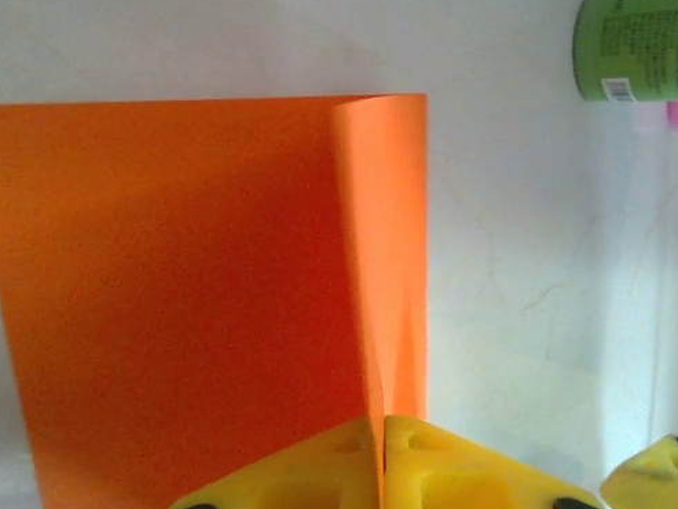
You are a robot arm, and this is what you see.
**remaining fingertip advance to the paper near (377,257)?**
Estimated 0.063 m.

